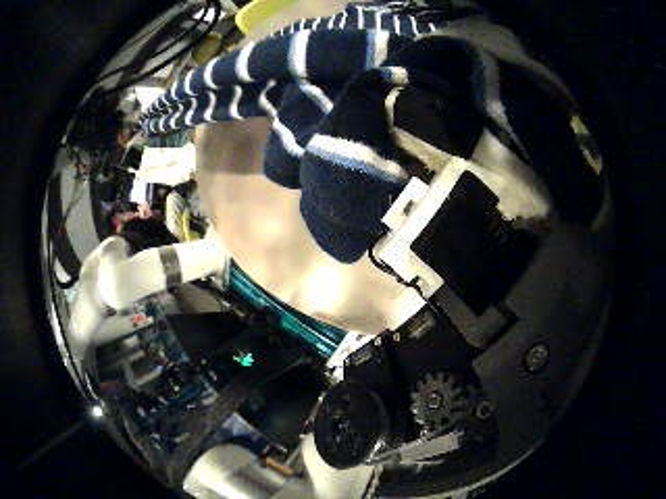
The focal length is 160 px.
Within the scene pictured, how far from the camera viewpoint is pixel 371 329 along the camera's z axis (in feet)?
0.56

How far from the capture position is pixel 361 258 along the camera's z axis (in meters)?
0.16

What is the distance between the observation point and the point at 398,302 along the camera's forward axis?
0.15m

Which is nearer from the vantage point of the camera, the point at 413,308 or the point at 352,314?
the point at 413,308

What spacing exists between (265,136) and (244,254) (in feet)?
0.62

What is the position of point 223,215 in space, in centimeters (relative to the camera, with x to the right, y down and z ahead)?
(-19.1, -5.6, 25.3)

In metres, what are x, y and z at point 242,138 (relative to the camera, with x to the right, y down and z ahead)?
(-0.141, -0.178, 0.208)

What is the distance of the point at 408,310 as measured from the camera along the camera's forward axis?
0.489 feet

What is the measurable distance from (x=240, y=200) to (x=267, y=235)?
82 mm

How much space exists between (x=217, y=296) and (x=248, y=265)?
0.810 ft

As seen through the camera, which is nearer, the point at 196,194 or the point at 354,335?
the point at 354,335

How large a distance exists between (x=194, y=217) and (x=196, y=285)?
4.092 ft

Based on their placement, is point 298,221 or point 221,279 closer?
point 298,221

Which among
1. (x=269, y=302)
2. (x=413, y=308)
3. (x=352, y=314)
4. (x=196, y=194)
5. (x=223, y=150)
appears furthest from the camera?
(x=196, y=194)

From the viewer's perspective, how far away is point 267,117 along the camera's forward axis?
0.18m

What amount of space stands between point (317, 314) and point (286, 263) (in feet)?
0.27

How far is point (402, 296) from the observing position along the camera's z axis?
0.15 meters

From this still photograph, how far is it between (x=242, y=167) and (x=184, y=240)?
1449 mm

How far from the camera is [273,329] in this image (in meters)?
0.32

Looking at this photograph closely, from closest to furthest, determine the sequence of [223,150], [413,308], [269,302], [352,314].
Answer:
[413,308] → [352,314] → [223,150] → [269,302]

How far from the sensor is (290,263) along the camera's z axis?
8.00 inches

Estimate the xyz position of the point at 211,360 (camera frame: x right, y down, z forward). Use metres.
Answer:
(-0.198, 0.197, 0.186)

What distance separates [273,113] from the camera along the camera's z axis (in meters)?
0.17
